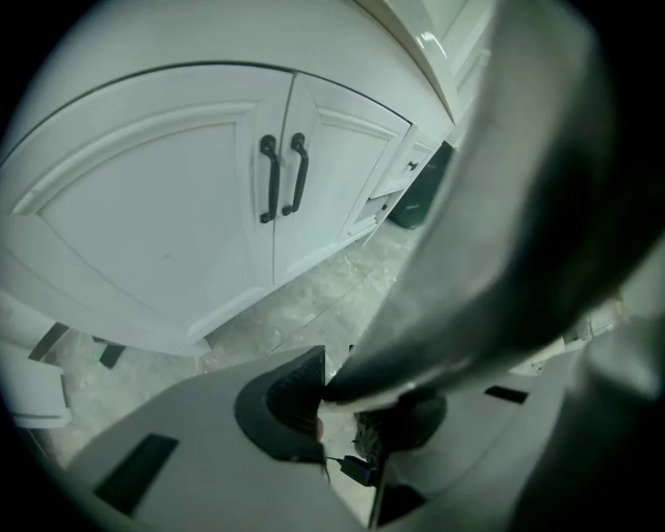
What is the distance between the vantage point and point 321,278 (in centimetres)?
74.0

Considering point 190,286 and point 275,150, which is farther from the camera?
point 190,286

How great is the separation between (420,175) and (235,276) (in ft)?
3.217

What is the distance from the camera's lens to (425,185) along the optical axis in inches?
30.65

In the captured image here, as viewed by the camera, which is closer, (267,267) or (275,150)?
(275,150)

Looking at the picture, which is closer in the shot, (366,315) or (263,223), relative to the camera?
(263,223)

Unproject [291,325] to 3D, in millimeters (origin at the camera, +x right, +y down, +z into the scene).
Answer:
(-173, 226, 588)

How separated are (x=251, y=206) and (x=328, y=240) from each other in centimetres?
33.0

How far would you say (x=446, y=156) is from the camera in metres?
0.558

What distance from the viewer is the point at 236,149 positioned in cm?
10.9

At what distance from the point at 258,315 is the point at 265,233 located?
43.7cm

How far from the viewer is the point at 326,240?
487mm

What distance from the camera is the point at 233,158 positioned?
0.115 metres

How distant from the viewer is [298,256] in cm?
42.5

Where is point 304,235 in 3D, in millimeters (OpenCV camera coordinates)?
(-70, -78, 356)

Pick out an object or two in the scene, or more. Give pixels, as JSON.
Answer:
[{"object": "slim grey broom", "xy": [488, 230]}, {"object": "white two-door vanity cabinet", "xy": [157, 209]}]

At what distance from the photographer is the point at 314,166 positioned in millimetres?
200

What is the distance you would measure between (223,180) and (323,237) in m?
0.334
